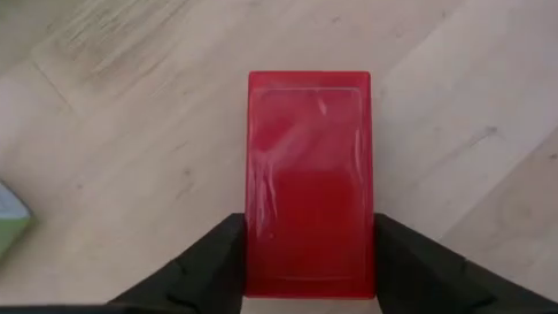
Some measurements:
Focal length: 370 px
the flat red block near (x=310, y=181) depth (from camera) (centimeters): 9
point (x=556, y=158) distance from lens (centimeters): 10
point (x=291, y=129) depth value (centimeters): 9
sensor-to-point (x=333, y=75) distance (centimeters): 10
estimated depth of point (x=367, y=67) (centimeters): 11
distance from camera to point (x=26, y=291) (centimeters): 12
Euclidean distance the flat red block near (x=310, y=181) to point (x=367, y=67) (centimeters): 4
